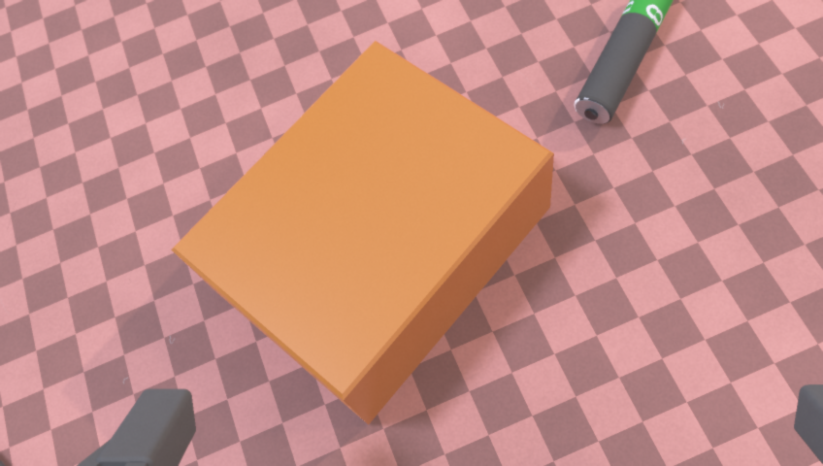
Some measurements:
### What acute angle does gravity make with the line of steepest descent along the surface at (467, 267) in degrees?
Approximately 0 deg.

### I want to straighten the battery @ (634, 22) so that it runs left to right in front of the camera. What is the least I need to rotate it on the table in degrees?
Approximately 61 deg.

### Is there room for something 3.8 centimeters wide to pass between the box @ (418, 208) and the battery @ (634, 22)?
No.

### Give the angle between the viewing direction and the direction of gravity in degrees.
Approximately 25 deg.

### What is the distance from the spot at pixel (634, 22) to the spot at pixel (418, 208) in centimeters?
Approximately 8.3 centimeters.

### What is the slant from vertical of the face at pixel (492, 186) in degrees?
Approximately 90 deg.

